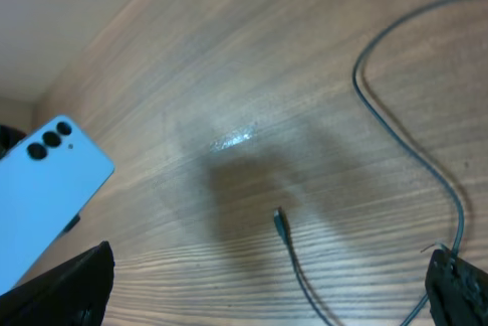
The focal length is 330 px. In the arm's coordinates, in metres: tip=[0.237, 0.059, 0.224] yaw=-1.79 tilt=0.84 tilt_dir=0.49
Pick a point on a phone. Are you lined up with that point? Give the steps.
Phone: pixel (20, 200)
Where the gripper would land if lowered straight down: (429, 222)
Offset right in the picture ~ -0.234 m
Offset up in the picture ~ 0.015 m
Picture right, in the arm's axes = (cos(yaw), sin(yaw)) = (cos(-1.79), sin(-1.79)) = (-0.217, -0.976)
Picture up, in the arm's axes = (-sin(yaw), cos(yaw)) = (0.976, -0.217)
Move = offset right * picture right + offset up * picture up = -0.234 * (-0.217, -0.976) + 0.015 * (0.976, -0.217) = (0.065, 0.225) m
Target = tip + move = (0.237, 0.059) + (0.065, 0.225) = (0.302, 0.284) m
Distance to move = sqrt(0.065**2 + 0.225**2) = 0.234 m
Lined up (within 0.02 m)? 0.234 >= 0.02, so no
